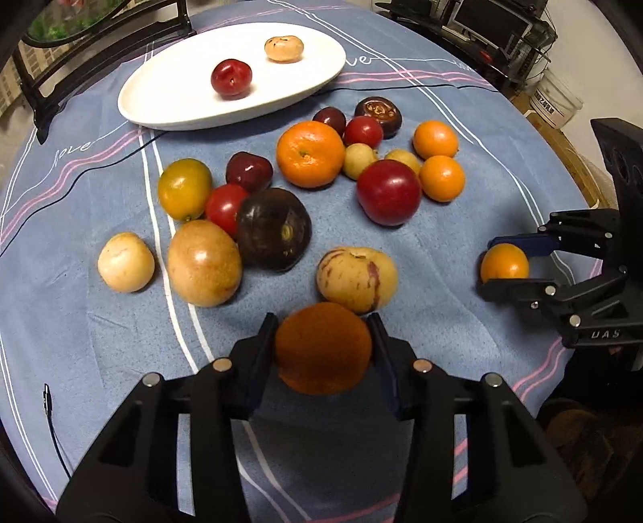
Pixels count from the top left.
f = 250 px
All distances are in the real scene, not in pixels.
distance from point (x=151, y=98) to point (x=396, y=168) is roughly 26.5 cm
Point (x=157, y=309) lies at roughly 12.2 cm from the camera.
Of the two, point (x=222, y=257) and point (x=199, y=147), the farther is point (x=199, y=147).
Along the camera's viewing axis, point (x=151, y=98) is 18.2 cm out.
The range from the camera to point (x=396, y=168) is 13.4 cm.
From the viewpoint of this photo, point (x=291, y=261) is 13.1 cm away.
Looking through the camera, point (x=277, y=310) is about 13.2 cm away.
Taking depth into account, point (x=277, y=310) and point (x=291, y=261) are 2.8 cm apart.
